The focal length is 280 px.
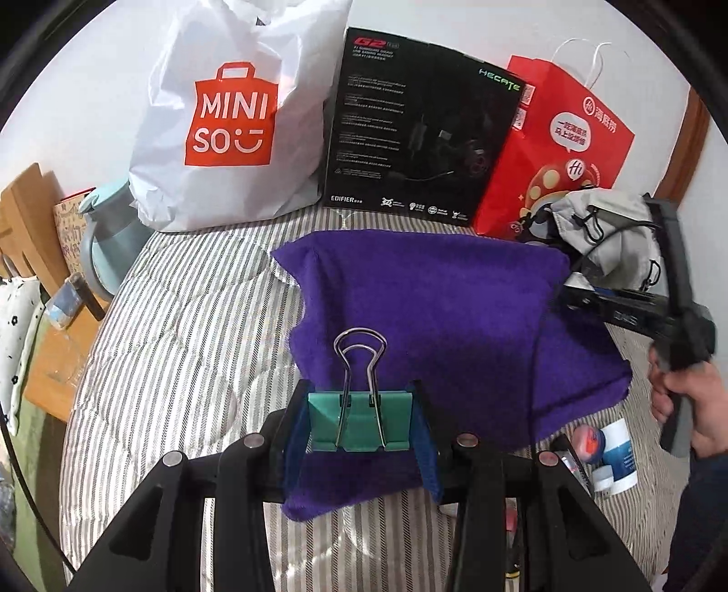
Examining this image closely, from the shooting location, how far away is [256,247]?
11.07 inches

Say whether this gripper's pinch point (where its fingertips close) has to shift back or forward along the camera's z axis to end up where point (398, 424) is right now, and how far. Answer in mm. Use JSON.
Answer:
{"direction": "back", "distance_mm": 25}

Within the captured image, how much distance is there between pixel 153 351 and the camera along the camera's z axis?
0.19 meters

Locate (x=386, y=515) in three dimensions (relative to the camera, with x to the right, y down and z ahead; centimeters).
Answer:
(1.7, 12.9, 14.7)

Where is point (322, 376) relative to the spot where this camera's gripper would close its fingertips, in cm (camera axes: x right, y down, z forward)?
(-2.2, 0.2, 3.5)

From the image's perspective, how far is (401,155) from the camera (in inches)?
11.23

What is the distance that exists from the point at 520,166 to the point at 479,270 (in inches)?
6.01

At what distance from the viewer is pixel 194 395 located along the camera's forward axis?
17.7cm

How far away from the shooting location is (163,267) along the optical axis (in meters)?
0.25

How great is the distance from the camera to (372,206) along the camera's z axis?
0.34 m

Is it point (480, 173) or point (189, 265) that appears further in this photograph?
point (480, 173)

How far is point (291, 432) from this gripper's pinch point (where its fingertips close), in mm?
56

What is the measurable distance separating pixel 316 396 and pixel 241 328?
142mm

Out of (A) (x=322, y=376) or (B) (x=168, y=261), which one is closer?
(A) (x=322, y=376)

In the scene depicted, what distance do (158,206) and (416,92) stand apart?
0.31m

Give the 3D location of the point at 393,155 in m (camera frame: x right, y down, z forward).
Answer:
(0.039, -0.187, 0.285)

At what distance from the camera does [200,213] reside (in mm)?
254

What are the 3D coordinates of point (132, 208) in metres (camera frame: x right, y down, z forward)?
(-0.304, -0.144, 0.259)

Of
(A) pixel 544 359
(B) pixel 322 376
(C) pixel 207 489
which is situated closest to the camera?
(C) pixel 207 489

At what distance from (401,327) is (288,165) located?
199 mm

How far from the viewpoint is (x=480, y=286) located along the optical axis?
28.5cm

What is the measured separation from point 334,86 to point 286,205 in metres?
0.15

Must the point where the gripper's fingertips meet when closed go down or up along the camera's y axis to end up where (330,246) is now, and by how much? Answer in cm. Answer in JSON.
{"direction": "up", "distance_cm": 9.7}

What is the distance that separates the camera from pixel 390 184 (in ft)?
1.04

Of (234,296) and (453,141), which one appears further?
(453,141)

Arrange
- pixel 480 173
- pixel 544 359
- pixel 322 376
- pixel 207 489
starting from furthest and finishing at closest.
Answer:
pixel 480 173
pixel 544 359
pixel 322 376
pixel 207 489

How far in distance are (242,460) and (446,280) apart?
26.1 cm
